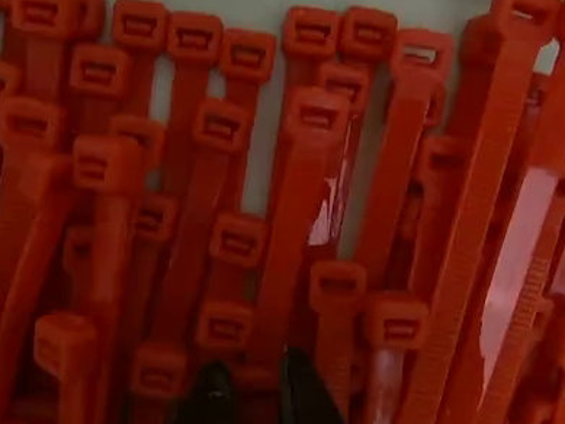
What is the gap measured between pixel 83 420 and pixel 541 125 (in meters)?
0.087

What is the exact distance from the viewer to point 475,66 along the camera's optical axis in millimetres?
94

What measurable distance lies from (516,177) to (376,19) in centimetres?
3.5

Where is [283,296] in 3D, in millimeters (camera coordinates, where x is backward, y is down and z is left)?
(-96, 14, 0)

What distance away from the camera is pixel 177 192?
9.5 cm

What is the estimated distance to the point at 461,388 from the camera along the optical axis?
0.317ft

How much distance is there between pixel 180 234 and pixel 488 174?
0.168 ft

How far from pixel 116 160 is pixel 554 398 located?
0.081 metres

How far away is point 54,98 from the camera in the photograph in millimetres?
89

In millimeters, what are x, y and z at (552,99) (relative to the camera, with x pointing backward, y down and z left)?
(-91, -18, -43)

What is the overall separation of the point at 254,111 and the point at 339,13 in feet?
0.071

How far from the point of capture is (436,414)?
9.7cm

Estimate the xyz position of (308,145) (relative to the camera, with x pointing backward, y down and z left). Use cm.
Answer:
(-9.2, -1.1, -0.4)

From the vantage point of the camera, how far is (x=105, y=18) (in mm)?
94

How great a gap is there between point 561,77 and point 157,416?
0.086 m

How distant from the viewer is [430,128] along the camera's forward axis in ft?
0.313

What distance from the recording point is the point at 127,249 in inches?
3.54

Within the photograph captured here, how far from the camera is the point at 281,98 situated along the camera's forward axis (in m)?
0.098
